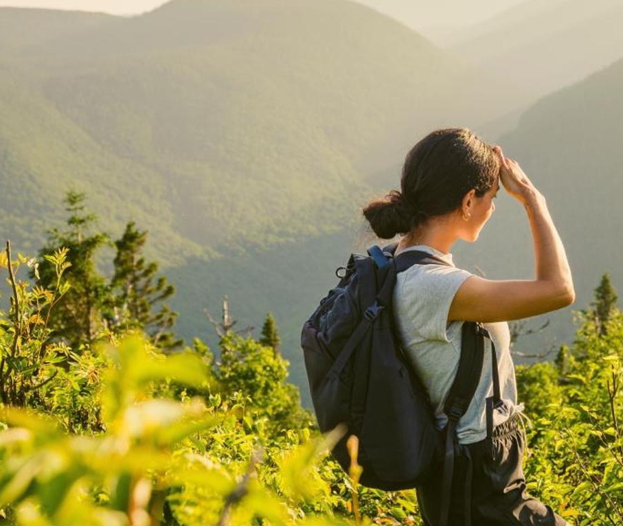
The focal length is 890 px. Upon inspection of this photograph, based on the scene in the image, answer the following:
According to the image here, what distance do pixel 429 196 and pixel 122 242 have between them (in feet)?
148

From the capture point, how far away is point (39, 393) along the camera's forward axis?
4287 mm

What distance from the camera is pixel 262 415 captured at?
1682 centimetres

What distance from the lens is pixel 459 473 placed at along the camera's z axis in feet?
9.53

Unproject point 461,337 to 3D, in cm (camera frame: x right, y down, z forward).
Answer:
(50, 25, 291)

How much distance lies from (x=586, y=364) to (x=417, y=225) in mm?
4055

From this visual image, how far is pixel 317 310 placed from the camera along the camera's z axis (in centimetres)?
318

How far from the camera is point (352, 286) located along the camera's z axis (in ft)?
9.72

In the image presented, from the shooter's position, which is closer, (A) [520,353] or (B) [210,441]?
(B) [210,441]

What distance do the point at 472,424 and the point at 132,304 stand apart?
4331cm

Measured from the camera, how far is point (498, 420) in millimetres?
2935

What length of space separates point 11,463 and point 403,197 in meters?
2.49

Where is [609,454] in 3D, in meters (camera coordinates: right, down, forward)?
(1.60, 1.04, 4.67)

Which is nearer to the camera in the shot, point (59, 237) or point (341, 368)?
point (341, 368)

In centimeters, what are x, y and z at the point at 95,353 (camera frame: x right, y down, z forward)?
(-126, 53, 556)

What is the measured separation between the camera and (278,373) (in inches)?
1083

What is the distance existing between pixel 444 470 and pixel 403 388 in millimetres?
304

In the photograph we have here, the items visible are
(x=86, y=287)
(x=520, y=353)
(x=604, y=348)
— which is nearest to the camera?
(x=520, y=353)

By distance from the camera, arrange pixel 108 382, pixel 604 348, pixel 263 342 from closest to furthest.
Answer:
pixel 108 382, pixel 604 348, pixel 263 342

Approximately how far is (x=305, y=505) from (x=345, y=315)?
2.24m

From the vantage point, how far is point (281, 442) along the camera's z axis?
329 inches

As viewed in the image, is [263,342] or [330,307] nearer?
[330,307]

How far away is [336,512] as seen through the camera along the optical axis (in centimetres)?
600
